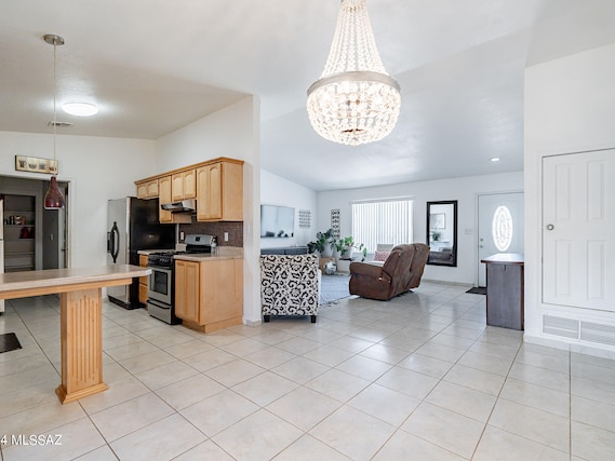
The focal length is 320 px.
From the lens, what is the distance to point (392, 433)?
6.22 ft

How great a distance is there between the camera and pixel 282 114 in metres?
4.99

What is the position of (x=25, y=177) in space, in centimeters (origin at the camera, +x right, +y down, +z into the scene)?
(-417, -78, 486)

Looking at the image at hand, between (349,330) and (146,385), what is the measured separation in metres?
2.21

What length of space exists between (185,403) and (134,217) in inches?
144

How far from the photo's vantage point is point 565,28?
2.78 metres

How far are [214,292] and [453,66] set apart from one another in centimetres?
368

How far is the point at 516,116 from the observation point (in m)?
4.46

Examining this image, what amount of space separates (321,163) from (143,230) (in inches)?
154

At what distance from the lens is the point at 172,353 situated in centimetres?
318

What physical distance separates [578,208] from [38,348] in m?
5.57

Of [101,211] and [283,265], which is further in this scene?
[101,211]

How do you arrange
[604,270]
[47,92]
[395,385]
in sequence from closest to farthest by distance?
1. [395,385]
2. [604,270]
3. [47,92]

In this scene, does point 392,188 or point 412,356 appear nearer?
point 412,356

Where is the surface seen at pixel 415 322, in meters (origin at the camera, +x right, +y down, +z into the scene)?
(1.43, 1.21, 4.22)

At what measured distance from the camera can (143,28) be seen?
2.59 m

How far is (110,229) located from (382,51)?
4860 mm

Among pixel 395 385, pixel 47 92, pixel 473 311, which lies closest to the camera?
pixel 395 385

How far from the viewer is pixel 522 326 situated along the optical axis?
381cm

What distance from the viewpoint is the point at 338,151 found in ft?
21.3

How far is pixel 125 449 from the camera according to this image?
5.86ft

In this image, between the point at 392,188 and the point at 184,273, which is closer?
the point at 184,273

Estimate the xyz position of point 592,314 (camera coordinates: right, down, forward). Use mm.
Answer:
(2743, 810, 3047)
